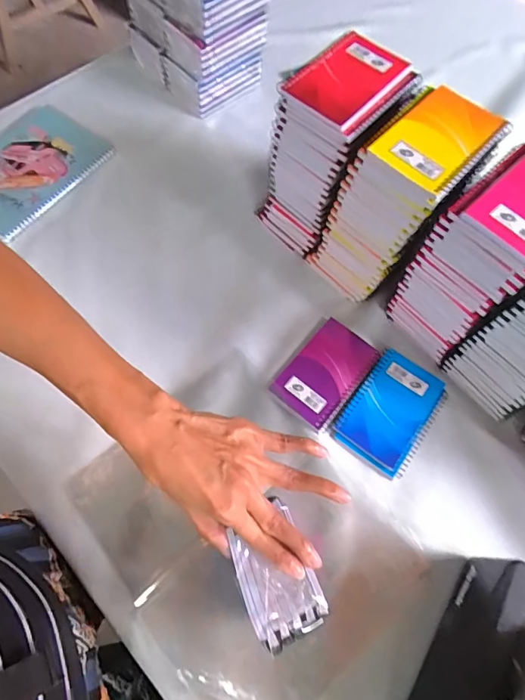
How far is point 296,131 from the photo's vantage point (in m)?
0.47

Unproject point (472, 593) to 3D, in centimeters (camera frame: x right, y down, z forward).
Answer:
(20.5, 23.9, 42.0)

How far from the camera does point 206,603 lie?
446 millimetres

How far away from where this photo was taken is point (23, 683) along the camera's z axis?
0.901ft

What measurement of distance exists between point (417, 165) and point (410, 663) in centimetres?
48.0

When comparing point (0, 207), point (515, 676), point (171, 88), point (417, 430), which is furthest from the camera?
point (171, 88)

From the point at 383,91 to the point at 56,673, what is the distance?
58.7cm

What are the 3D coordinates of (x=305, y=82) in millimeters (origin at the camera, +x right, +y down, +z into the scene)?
(44, -273, 438)

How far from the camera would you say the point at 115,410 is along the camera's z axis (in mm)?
303

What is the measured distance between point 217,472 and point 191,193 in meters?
0.48

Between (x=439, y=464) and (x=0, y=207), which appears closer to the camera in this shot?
(x=439, y=464)

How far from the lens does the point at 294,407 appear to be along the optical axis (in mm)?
516

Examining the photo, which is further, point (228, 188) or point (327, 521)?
point (228, 188)

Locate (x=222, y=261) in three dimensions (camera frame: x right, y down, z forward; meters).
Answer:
(-0.058, -0.127, 0.620)

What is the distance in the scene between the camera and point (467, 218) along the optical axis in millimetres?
380

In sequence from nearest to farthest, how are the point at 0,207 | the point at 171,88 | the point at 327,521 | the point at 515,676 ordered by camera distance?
the point at 515,676 < the point at 327,521 < the point at 0,207 < the point at 171,88

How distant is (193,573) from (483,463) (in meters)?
0.36

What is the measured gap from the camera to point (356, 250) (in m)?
0.52

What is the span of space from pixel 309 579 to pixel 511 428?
0.34 meters

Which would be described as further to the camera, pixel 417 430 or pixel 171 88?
pixel 171 88

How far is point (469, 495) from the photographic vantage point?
1.631 ft

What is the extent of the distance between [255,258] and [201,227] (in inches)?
3.90

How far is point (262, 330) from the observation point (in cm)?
56.2
